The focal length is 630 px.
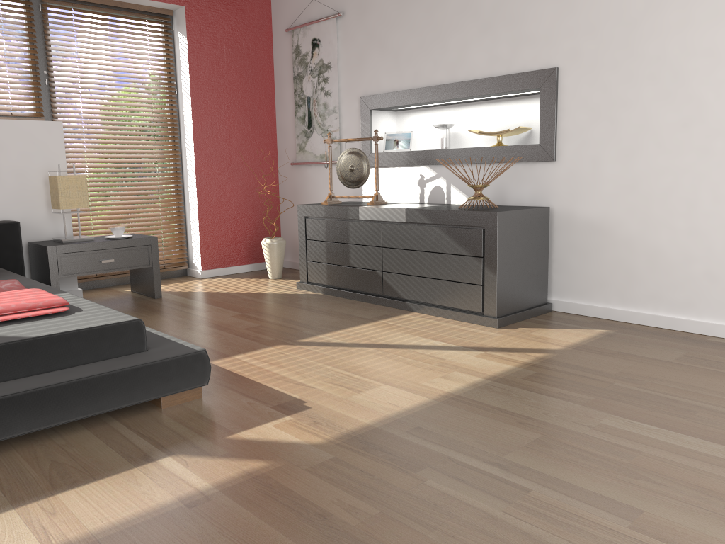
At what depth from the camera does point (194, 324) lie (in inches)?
139

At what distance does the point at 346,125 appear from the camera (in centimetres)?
480

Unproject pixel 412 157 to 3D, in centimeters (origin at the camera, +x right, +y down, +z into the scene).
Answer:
(34, -79, 432)

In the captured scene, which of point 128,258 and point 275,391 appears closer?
point 275,391

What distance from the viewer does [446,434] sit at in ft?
6.49

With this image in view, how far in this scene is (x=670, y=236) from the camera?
3.14 metres

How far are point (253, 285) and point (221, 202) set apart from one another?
88 cm

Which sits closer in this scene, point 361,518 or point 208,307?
point 361,518

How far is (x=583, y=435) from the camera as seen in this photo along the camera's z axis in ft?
6.39

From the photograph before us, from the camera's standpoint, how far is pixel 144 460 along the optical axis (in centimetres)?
184

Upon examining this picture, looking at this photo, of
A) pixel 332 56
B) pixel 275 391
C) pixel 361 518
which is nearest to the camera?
pixel 361 518

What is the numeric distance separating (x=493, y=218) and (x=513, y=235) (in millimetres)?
178

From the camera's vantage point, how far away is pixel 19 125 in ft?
13.2

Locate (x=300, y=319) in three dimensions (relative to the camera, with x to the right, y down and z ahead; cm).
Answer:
(-35, 27, 359)

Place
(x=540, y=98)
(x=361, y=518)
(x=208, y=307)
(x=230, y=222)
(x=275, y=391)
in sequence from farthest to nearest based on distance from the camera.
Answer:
(x=230, y=222) > (x=208, y=307) > (x=540, y=98) > (x=275, y=391) > (x=361, y=518)

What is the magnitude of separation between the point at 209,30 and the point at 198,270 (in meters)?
1.90

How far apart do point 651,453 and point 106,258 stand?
3.39m

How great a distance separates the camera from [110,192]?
4.78 metres

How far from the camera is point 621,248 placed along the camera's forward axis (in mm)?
3333

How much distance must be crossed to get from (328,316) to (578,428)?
1.87 meters

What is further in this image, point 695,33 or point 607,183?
point 607,183

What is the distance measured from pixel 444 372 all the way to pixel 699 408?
924mm

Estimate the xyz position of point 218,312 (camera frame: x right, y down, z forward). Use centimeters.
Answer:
(-88, 24, 383)
